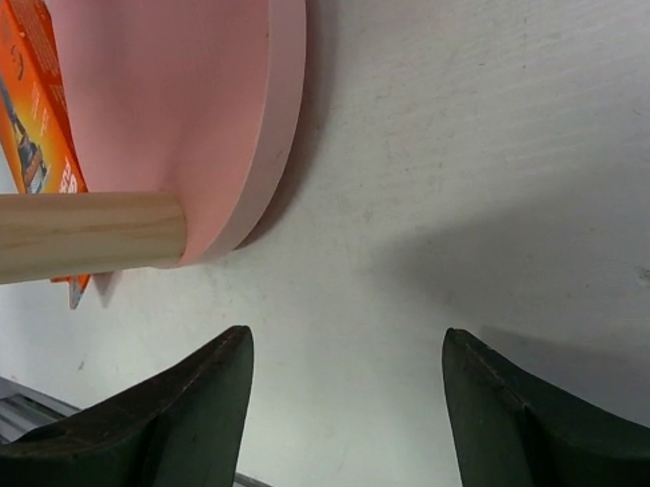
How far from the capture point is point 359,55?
171 millimetres

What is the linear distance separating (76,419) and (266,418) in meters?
0.158

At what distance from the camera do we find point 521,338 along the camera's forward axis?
0.457ft

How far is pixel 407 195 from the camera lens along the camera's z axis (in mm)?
163

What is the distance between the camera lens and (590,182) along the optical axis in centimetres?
12.3

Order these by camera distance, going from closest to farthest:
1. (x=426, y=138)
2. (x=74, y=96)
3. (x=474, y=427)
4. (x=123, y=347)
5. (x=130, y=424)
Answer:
(x=130, y=424)
(x=474, y=427)
(x=426, y=138)
(x=74, y=96)
(x=123, y=347)

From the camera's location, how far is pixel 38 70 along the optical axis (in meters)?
0.334

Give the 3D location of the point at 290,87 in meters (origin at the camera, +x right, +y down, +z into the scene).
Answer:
(-0.011, -0.050, 0.170)

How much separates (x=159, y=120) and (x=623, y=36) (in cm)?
16.5

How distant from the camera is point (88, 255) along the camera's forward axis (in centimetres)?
18.5

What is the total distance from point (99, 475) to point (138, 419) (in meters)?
0.019

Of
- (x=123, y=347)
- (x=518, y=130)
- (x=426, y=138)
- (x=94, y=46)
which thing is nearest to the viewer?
(x=518, y=130)

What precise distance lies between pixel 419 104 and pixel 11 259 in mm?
135

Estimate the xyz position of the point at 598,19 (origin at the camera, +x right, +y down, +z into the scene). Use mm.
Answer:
(62, -51, 118)

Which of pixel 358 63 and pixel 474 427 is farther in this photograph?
pixel 358 63

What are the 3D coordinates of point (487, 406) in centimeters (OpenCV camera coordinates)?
(3.1, 3.1, 9.7)

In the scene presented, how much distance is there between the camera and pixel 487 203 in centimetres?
14.3

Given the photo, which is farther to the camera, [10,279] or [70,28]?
[70,28]

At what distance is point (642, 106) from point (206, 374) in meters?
0.110

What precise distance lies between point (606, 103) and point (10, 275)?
179mm

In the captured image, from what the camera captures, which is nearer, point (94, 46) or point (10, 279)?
point (10, 279)

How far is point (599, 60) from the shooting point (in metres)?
0.119

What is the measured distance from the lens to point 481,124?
142 millimetres
